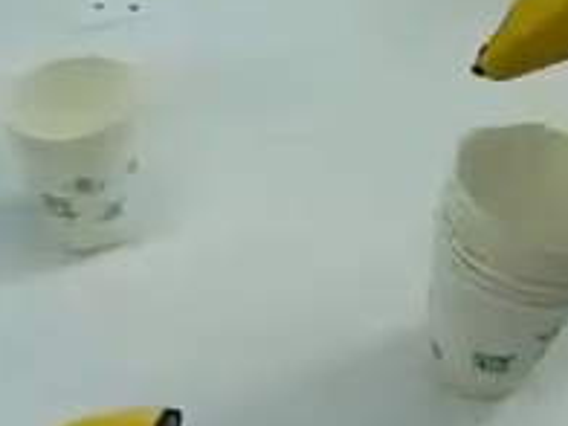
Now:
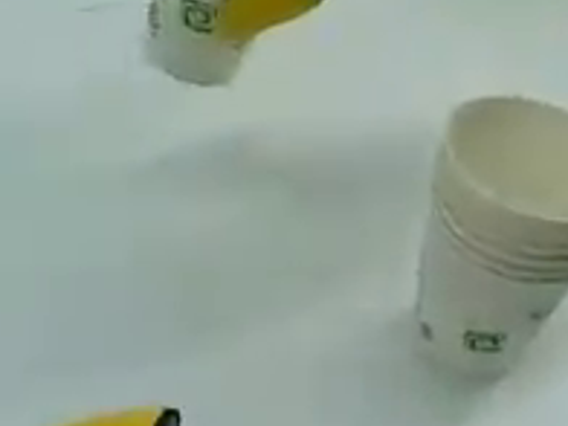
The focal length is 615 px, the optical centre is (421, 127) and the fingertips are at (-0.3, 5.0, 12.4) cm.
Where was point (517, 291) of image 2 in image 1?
[525, 315]
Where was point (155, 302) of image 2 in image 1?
[161, 323]
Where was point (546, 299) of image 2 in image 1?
[554, 322]
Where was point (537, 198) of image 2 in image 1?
[545, 226]
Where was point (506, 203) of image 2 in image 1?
[515, 231]
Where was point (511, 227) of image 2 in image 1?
[519, 255]
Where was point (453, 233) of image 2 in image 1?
[462, 259]
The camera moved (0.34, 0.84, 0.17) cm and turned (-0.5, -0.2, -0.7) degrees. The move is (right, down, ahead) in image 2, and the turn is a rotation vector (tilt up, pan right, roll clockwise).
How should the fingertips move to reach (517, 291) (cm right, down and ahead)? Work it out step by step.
In image 1: (525, 315)
Lens distortion: too large to triangulate
Depth ≈ 22.1 cm
Right of the camera ≈ 3.6 cm
Down from the camera ≈ 6.1 cm
From the fingertips = (right, down, depth) − fingertips = (3.6, 6.1, 22.1) − (-0.3, 5.0, 12.4) = (3.9, 1.1, 9.7) cm
Would the fingertips close on that exact spot? no
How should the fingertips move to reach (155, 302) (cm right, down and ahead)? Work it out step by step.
In image 1: (161, 323)
Lens distortion: too large to triangulate
Depth ≈ 26.5 cm
Right of the camera ≈ -12.7 cm
Down from the camera ≈ 8.3 cm
From the fingertips = (right, down, depth) − fingertips = (-12.7, 8.3, 26.5) − (-0.3, 5.0, 12.4) = (-12.4, 3.3, 14.1) cm
Would the fingertips close on that exact spot? no
